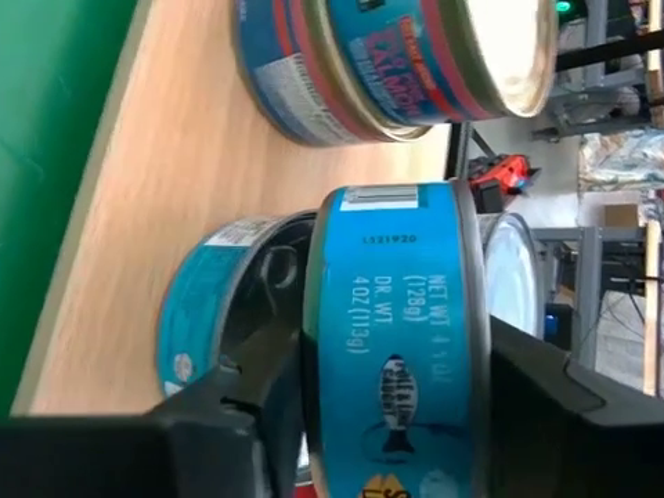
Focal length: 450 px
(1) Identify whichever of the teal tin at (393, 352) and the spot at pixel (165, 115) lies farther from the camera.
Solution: spot at pixel (165, 115)
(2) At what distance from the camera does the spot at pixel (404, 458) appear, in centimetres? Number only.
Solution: 8.2
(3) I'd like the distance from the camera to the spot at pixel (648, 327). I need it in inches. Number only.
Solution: 97.2
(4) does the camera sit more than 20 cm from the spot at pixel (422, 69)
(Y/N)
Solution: N.
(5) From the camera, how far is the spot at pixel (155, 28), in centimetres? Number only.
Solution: 13.7
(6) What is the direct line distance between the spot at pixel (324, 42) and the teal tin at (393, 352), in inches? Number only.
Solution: 3.7
